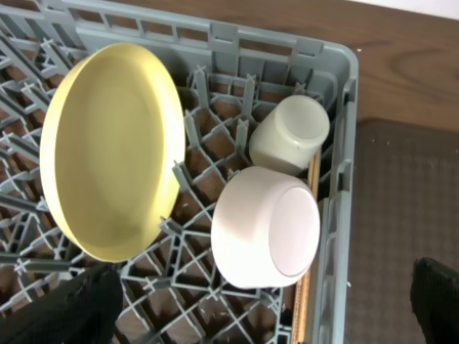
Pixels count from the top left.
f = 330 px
**Does the small white cup appear on the left or right relative to the tool tip?**
right

**Is the gripper going to be short of the small white cup even after moving 14 inches in the direction it points? Reply YES or NO.**
NO

**How far apart sideways are the gripper tips and the yellow plate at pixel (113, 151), and in what direction? Round it. Say it as you would aloud.**
five inches left

**How far is the white bowl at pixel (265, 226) from the end of the gripper fingers? Round it. Say it as you would aloud.**
seven inches

